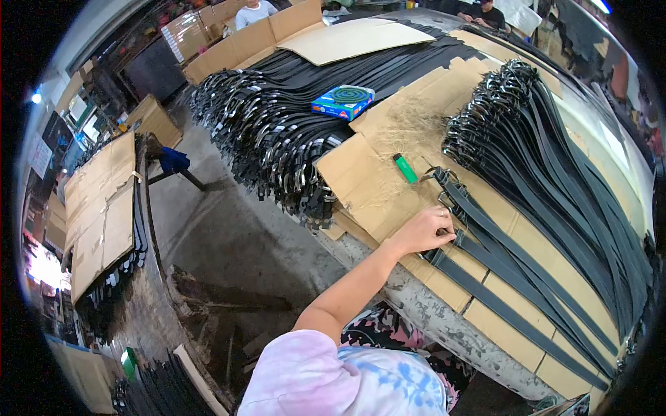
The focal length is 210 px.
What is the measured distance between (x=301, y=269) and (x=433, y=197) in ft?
3.279

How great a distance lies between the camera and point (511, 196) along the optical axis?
0.431 m

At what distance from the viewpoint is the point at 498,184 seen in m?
0.440

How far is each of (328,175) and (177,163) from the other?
1.488 metres

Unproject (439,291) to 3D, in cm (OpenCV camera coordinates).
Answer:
(19.2, 17.4, 37.6)

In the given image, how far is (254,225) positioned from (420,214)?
1304mm

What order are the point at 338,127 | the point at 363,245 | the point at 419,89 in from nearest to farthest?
the point at 363,245 → the point at 338,127 → the point at 419,89

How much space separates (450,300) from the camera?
0.361 meters

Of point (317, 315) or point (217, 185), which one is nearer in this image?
point (317, 315)

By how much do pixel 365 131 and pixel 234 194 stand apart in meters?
1.459

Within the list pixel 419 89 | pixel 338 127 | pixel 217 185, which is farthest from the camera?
pixel 217 185

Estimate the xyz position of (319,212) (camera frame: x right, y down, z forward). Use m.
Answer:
(-0.057, 0.015, 0.470)

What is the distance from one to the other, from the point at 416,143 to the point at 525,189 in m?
0.326

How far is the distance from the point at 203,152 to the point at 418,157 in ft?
7.997

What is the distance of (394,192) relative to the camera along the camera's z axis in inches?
18.32

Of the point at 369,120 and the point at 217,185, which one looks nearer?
the point at 369,120

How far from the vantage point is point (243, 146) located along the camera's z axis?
49.5 cm

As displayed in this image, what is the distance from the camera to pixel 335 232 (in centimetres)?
46.3

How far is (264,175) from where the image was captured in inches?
18.55

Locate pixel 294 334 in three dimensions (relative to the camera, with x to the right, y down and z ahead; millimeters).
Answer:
(-69, 178, 248)

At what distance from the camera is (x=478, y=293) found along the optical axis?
0.355 meters

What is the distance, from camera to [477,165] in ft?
1.490

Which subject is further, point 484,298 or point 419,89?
point 419,89
